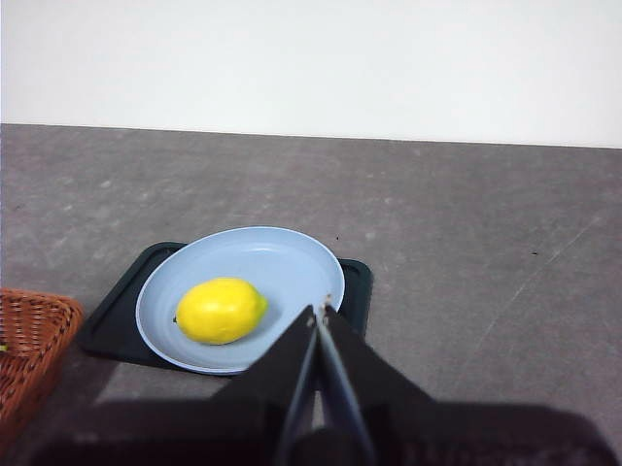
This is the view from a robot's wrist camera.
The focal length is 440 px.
Input: nearer the camera? the lemon or the plate
Output: lemon
Input: Looking at the picture, what's the actual width of the lemon, in mm? Number only.
Output: 74
Input: Determine the distance from the plate at (x=272, y=257) to the lemon at (x=220, y=309). Answer in mm. Number only.
Output: 128
